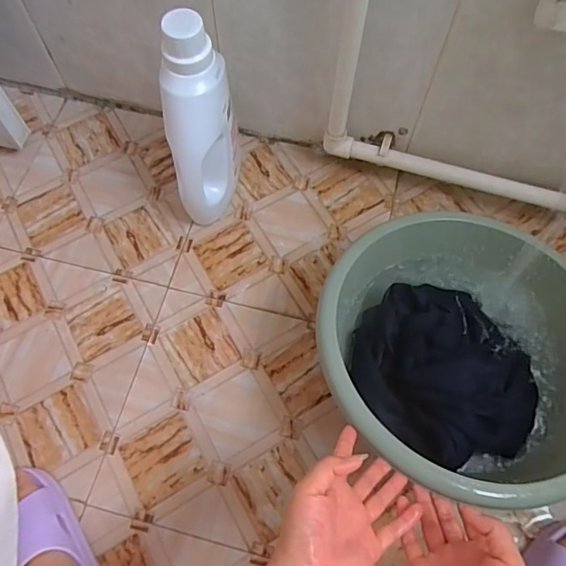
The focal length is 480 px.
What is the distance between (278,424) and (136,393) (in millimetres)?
197

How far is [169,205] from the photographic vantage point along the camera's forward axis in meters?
0.758

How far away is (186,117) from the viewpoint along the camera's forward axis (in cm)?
58.5

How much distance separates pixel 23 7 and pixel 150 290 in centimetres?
45.5

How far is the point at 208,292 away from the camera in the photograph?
0.703m

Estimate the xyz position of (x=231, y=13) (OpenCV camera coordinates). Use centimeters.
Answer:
(-6.7, -34.8, 61.3)

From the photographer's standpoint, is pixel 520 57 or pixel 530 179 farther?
pixel 530 179

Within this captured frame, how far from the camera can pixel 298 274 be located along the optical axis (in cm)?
71.0

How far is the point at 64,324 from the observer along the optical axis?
0.684 metres

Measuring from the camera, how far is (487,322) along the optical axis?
0.618 m

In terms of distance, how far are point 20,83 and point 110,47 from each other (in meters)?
0.233

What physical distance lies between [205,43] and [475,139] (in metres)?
0.403

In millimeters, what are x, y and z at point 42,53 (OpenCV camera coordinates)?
(-388, -371, 768)

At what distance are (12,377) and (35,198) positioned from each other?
0.284 meters

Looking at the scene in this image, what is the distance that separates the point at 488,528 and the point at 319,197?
516 mm

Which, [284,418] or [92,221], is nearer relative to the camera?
[284,418]

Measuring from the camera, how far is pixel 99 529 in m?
0.589

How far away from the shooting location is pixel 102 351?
2.194 ft

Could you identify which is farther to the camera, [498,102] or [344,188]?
[344,188]

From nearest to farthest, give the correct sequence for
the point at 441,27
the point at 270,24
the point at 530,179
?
the point at 441,27, the point at 270,24, the point at 530,179

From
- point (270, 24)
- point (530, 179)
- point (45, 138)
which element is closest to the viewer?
point (270, 24)

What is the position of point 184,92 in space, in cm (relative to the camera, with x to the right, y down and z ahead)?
(-11.7, -22.7, 56.7)

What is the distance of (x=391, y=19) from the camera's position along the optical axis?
1.855 ft
